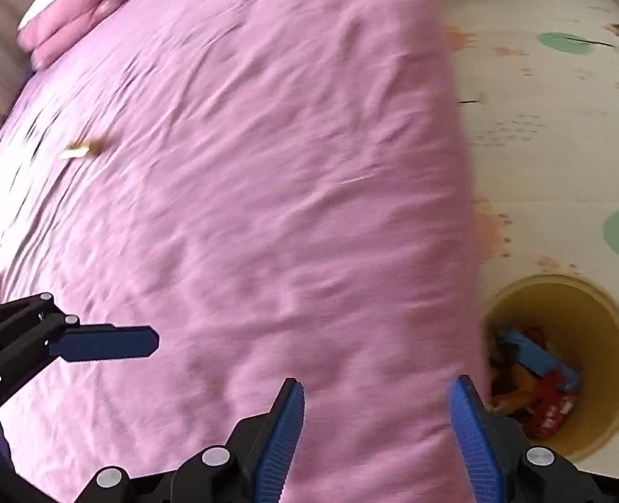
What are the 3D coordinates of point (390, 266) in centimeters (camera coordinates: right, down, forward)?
(6.6, 1.2, 30.2)

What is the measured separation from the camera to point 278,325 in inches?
12.32

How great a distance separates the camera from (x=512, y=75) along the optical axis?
36.86 inches

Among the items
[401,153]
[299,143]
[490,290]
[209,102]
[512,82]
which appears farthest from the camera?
[512,82]

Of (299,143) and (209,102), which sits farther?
(209,102)

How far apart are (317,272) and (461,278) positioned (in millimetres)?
124

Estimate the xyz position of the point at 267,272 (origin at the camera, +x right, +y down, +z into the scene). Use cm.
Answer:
(-3.8, 1.9, 33.8)

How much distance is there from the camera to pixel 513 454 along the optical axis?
0.070 meters

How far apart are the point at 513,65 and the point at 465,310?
1.058m

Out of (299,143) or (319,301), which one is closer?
(319,301)

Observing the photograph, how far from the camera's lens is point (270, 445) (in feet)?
0.279

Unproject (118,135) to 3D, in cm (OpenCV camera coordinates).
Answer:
(-34.0, -20.6, 57.1)

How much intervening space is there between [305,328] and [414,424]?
118mm

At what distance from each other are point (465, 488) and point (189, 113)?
0.551 meters

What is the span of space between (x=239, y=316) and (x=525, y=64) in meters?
1.164

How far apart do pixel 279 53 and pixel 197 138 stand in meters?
0.164

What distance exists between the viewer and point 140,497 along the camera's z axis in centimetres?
6.8

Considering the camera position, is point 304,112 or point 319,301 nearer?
point 319,301

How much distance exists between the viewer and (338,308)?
0.988 feet

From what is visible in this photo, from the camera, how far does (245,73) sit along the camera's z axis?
48.2 cm

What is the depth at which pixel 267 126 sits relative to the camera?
41.8 cm

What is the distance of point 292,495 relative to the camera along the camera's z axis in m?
0.250

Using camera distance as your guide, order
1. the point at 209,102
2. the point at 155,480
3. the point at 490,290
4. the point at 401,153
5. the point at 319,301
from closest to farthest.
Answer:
the point at 155,480 < the point at 319,301 < the point at 401,153 < the point at 209,102 < the point at 490,290
